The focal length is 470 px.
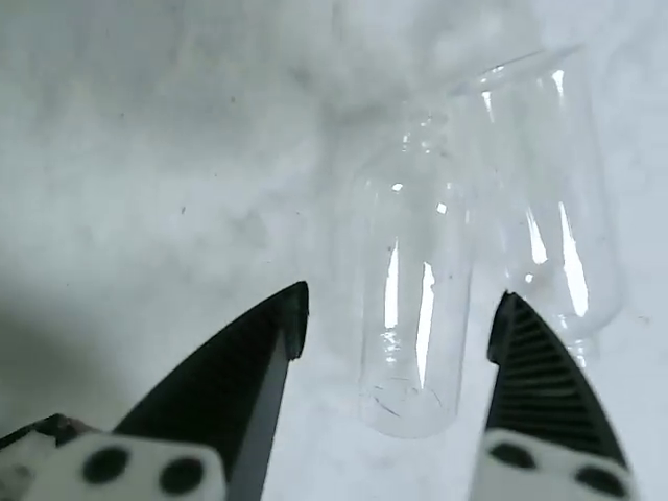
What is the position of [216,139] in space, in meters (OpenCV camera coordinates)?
(-0.045, -0.040, 0.167)

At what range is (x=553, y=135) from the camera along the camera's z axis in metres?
0.181

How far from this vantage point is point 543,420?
3.39 inches

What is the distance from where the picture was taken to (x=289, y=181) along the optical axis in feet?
0.572

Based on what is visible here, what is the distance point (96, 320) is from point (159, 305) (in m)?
0.024

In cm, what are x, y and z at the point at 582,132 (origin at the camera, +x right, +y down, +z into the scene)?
(9.2, -4.6, 18.2)

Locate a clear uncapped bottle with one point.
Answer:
[412, 314]

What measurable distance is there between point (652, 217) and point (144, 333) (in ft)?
0.690

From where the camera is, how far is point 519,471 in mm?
73

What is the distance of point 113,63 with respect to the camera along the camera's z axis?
0.157 metres

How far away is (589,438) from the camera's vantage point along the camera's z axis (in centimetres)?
8.2

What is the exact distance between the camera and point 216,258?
0.178 meters

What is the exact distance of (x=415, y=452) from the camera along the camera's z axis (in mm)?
212

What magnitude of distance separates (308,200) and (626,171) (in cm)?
12.7
